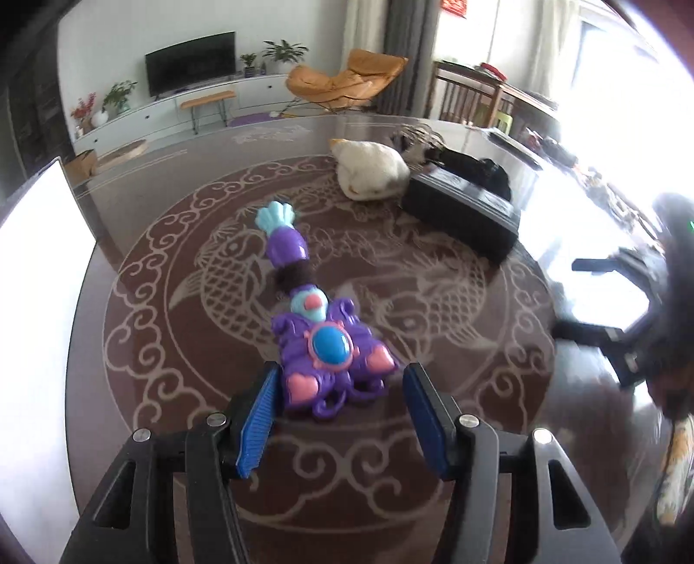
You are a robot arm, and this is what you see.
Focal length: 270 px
Taking depth into account, what's the distance between the purple toy wand at 329,347 and point 227,95? A rough figure will do. (Use None if it's out of view.)
About 2496 mm
